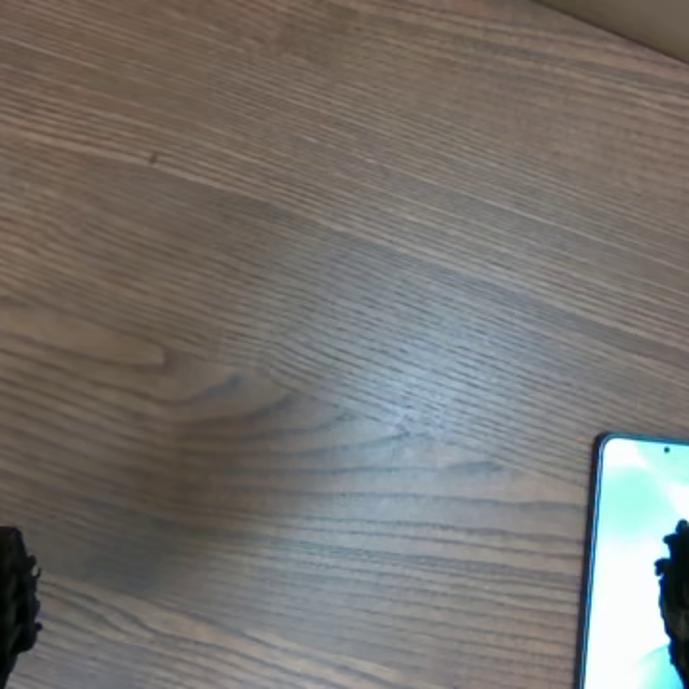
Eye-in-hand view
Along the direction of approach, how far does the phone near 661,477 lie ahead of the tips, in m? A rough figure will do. 0.20
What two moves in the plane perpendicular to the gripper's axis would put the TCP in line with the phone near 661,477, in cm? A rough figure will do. 18 to the right and 14 down
